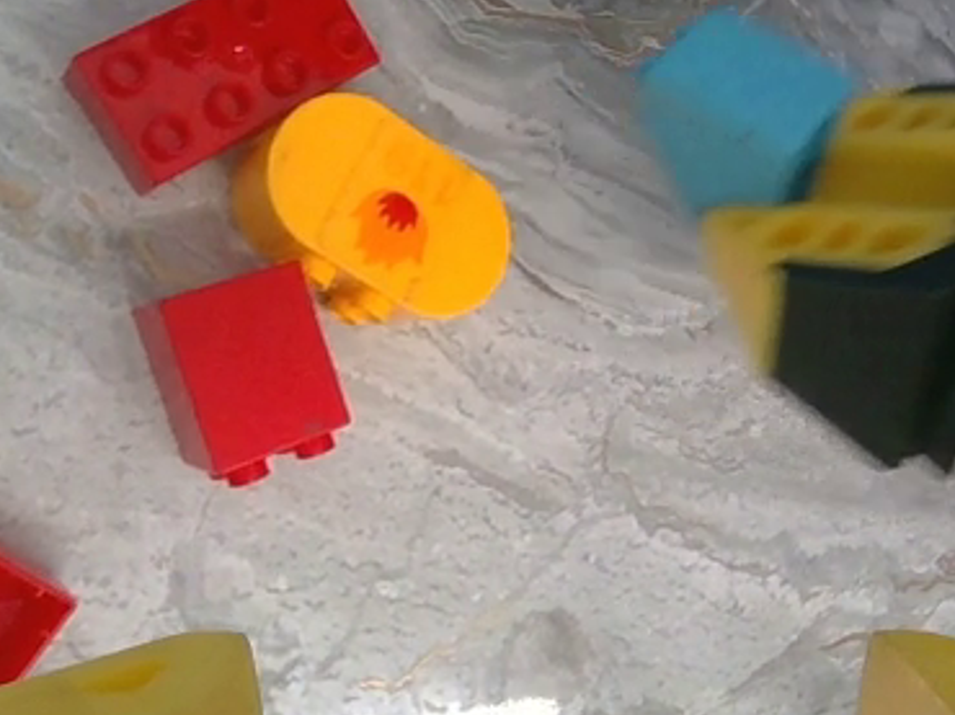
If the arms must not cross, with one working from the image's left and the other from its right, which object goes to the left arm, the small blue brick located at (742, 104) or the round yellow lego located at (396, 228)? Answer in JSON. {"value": "the round yellow lego"}
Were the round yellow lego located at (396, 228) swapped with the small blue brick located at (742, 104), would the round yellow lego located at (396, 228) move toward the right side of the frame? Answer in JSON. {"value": "yes"}
